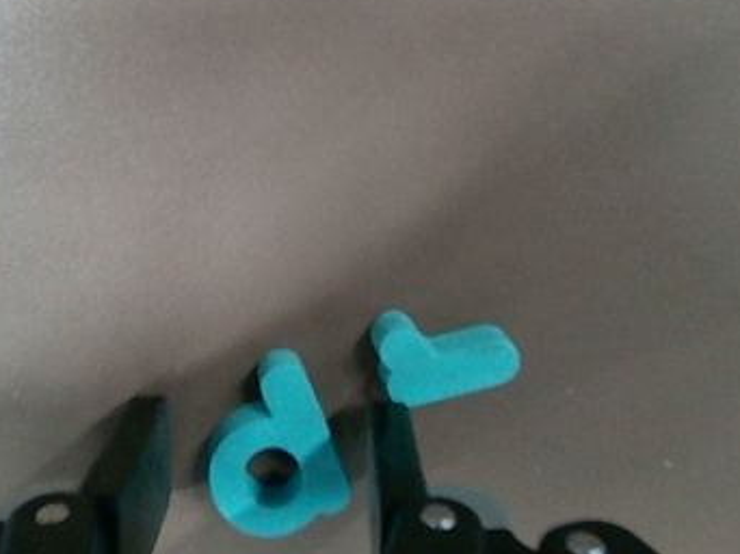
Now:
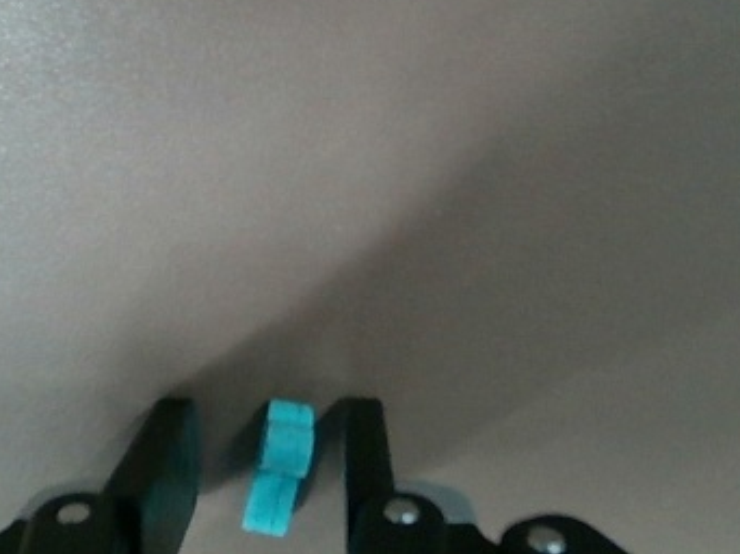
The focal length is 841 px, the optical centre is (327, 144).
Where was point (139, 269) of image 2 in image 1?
[303, 139]
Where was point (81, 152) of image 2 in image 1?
[261, 16]
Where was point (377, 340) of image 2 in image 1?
[521, 229]
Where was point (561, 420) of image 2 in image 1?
[680, 322]
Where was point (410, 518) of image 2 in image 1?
on the gripper
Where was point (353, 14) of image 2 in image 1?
out of view
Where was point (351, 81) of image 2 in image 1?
out of view
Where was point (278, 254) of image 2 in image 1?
[438, 135]
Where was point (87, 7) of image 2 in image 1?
out of view
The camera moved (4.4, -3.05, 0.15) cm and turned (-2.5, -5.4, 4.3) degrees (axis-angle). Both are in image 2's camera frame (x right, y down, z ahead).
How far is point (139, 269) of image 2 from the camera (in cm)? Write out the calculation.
In image 1: (303, 139)
Lens distortion: small
Corrected for the turn = (303, 139) rotated by (2.5, 5.4, -4.3) degrees = (381, 101)
Disparity in x = 381 - 139 = 242 px
Pixels from centre = 381 - 327 = 54 px
Depth = (focal length · move right - pixels from centre · move ahead) / disparity = (841 · 4.4 - 54 · 0.15) / 242 = (3700.4 - 8.1) / 242 = 3692.3 / 242 = 15.3 cm
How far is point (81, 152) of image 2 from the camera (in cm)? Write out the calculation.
In image 1: (261, 16)
Lens distortion: small
Corrected for the turn = (261, 16) rotated by (2.5, 5.4, -4.3) degrees = (329, -19)
Disparity in x = 329 - 81 = 248 px
Pixels from centre = 329 - 327 = 2 px
Depth = (focal length · move right - pixels from centre · move ahead) / disparity = (841 · 4.4 - 2 · 0.15) / 248 = (3700.4 - 0.3) / 248 = 3700.1 / 248 = 14.9 cm
